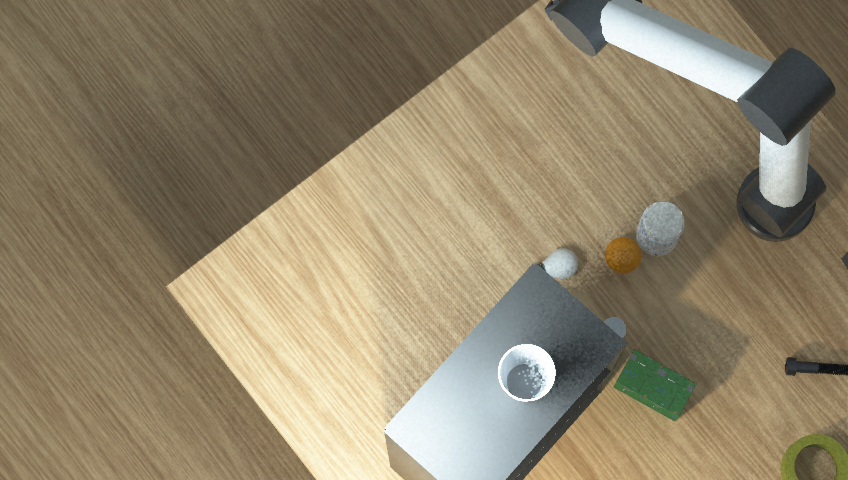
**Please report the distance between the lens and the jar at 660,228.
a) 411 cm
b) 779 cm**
a

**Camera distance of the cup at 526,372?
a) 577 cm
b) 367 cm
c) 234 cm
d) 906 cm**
b

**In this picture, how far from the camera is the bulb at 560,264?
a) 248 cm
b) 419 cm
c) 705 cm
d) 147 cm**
b

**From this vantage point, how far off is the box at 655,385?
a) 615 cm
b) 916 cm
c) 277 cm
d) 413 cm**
d

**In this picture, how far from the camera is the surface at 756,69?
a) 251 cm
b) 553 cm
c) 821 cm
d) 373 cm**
d

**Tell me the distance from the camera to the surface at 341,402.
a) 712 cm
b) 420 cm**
b

